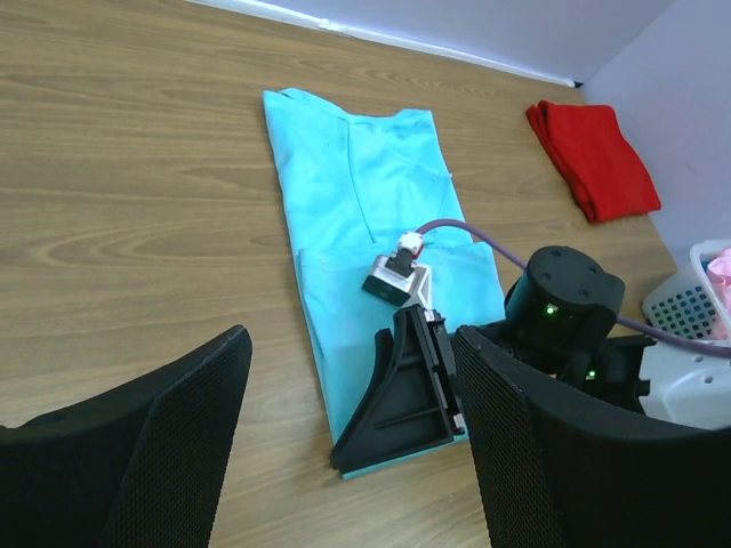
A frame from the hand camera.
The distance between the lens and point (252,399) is 34.6 cm.
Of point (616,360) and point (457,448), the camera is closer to point (616,360).
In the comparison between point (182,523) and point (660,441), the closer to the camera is point (660,441).
